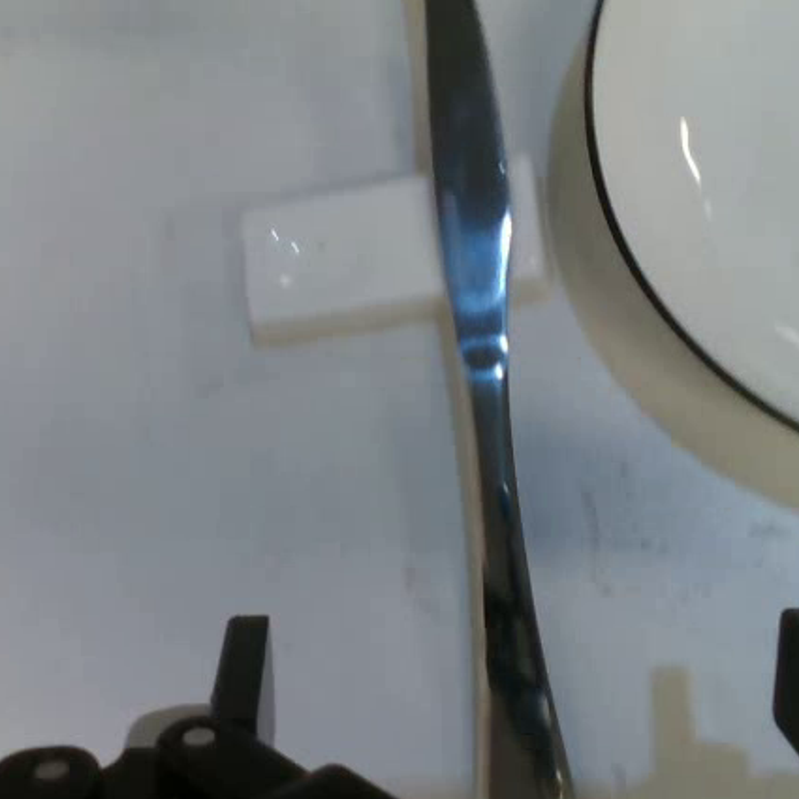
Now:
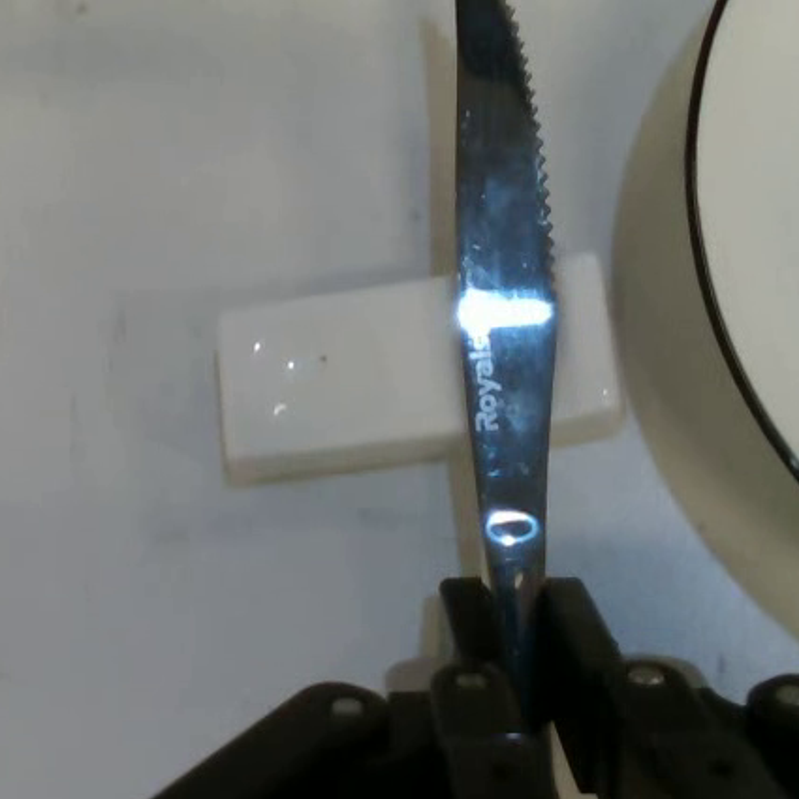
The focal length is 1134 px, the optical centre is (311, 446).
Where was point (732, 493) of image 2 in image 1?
[635, 337]
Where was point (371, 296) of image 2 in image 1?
[358, 193]
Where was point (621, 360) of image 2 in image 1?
[553, 239]
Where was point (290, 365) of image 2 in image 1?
[296, 250]
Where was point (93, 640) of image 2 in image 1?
[155, 465]
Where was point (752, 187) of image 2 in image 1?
[642, 98]
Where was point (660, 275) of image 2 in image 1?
[584, 172]
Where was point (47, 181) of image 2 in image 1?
[111, 116]
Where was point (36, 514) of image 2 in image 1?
[110, 373]
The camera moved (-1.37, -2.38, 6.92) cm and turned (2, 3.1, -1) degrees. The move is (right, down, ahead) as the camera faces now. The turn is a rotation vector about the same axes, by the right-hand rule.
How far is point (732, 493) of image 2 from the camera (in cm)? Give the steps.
Same point in image 1: (635, 337)
Lens distortion: small
With the camera's turn undone = (635, 337) rotated by (-2, -3.1, 1) degrees = (570, 383)
Parallax in x = 570 - 732 = -162 px
Pixels from centre = 570 - 311 = 259 px
Depth = (focal length · move right - pixels from centre · move ahead) / parallax = (1134 · (-1.37) - 259 · 6.92) / (-162) = (-1553.58 - 1792.28) / (-162) = -3345.86 / (-162) = 20.7 cm
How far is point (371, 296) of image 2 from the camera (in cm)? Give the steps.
Same point in image 1: (358, 193)
Lens distortion: small
With the camera's turn undone = (358, 193) rotated by (-2, -3.1, 1) degrees = (301, 235)
Parallax in x = 301 - 371 = -70 px
Pixels from centre = 301 - 311 = -10 px
Depth = (focal length · move right - pixels from centre · move ahead) / parallax = (1134 · (-1.37) - (-10) · 6.92) / (-70) = (-1553.58 - (-69.2)) / (-70) = -1484.38 / (-70) = 21.2 cm
